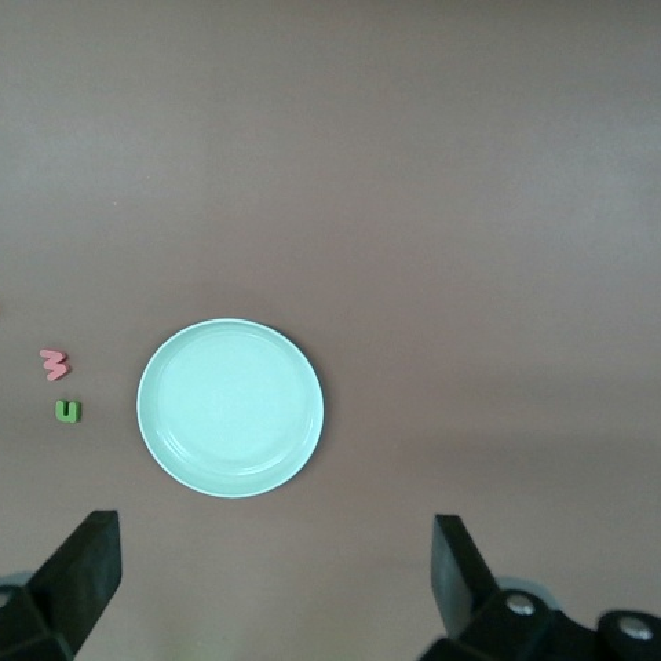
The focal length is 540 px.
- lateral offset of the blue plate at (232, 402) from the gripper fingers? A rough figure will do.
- 0.08 metres to the left
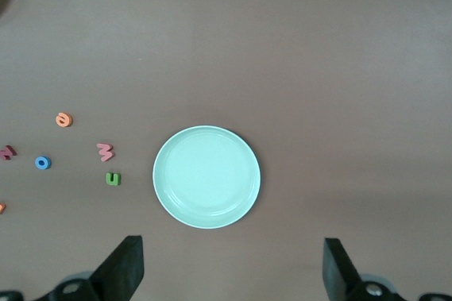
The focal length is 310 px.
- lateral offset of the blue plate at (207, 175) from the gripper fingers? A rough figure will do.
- 0.08 metres to the left
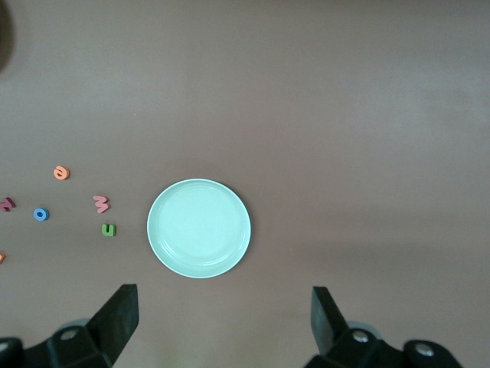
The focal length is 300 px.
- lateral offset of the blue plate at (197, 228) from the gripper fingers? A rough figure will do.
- 0.08 metres to the left
